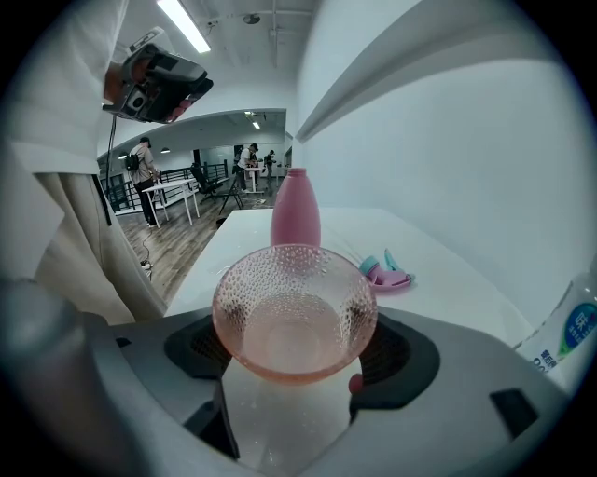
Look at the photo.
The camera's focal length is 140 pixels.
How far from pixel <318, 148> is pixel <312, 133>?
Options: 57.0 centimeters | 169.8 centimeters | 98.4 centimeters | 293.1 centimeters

57.0 centimeters

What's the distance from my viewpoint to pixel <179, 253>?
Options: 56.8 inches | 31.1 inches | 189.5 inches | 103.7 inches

56.8 inches

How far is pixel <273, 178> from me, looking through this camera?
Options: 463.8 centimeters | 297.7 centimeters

463.8 centimeters

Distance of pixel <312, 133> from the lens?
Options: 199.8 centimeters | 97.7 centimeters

199.8 centimeters

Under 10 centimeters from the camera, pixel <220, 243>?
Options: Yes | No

No

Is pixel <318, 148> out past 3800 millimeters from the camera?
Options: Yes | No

No

